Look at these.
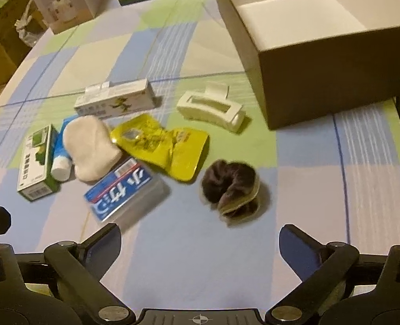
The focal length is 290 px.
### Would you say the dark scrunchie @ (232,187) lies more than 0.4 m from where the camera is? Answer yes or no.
No.

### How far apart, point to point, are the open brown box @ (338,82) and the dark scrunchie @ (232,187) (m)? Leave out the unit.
0.168

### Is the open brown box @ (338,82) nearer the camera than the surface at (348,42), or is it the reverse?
surface at (348,42)

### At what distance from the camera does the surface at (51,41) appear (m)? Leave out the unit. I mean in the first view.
0.684

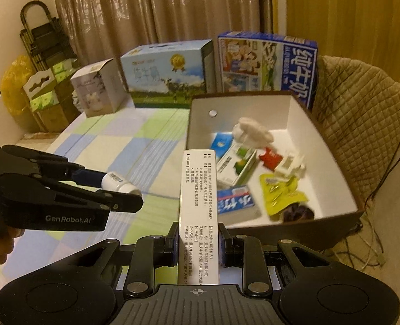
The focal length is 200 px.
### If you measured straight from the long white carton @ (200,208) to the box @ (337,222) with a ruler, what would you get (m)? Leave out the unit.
0.195

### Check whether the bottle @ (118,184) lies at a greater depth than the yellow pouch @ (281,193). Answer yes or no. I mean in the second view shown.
No.

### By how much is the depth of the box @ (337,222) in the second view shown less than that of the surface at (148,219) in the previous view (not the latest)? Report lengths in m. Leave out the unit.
0.110

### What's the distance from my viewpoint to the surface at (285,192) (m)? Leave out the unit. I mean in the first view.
0.297

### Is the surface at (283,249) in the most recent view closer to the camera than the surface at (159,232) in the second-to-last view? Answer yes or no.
Yes.

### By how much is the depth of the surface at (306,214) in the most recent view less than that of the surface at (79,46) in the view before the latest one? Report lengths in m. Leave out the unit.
0.319

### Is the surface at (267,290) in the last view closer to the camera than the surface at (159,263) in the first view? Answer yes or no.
Yes.

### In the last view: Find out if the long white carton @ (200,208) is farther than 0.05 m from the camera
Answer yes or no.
Yes.

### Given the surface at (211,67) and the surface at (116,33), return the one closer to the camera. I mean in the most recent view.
surface at (211,67)

